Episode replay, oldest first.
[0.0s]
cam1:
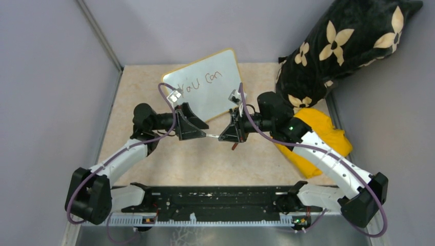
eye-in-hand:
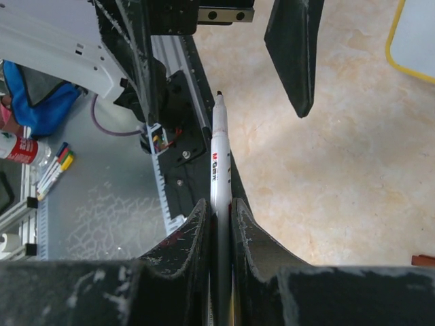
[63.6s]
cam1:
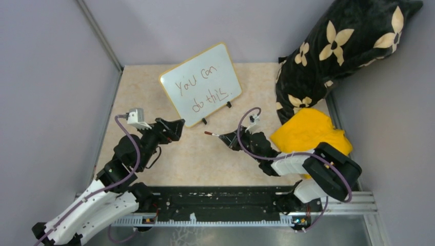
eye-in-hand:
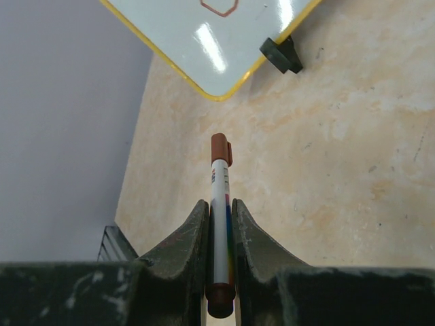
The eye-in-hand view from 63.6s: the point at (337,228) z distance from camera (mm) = 203
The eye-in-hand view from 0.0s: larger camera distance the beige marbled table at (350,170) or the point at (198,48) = point at (198,48)
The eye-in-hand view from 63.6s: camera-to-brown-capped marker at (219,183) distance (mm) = 162
